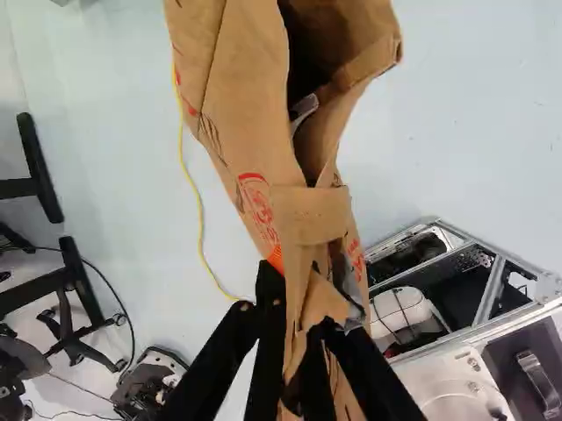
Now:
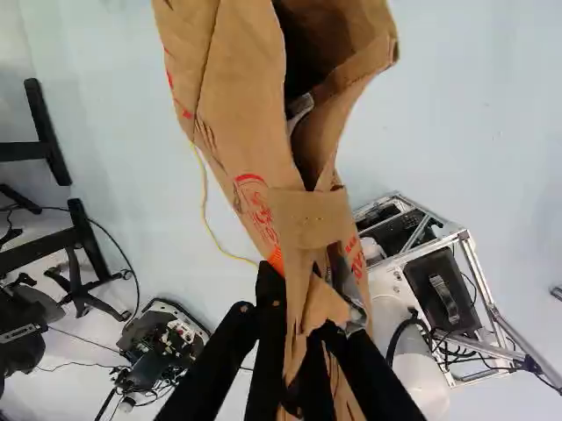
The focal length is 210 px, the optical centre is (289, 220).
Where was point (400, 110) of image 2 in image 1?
[431, 117]
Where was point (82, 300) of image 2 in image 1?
[75, 348]
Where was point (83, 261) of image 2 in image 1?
[75, 304]
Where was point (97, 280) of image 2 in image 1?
[90, 325]
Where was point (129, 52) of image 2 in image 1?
[118, 79]
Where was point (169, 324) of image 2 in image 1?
[165, 380]
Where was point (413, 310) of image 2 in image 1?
[498, 415]
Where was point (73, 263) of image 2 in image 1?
[64, 307]
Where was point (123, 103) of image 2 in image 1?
[113, 134]
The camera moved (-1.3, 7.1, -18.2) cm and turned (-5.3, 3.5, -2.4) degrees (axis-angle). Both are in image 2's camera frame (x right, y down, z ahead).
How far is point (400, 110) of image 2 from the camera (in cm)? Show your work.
In image 1: (431, 117)
Lens distortion: small
Without the rotation = (431, 117) rotated by (5.3, -3.5, 2.4) degrees = (424, 102)
Disparity in x = 424 - 400 = 24 px
Pixels from centre = 424 - 289 = 135 px
Depth = (focal length * move right - pixels from centre * move ahead) / disparity = (210 * (-1.3) - 135 * (-18.2)) / 24 = (-273 - (-2457)) / 24 = 2184 / 24 = 91.0 cm
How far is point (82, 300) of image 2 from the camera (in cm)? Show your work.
In image 1: (75, 348)
Lens distortion: too large to triangulate
Estimated depth: about 134.7 cm
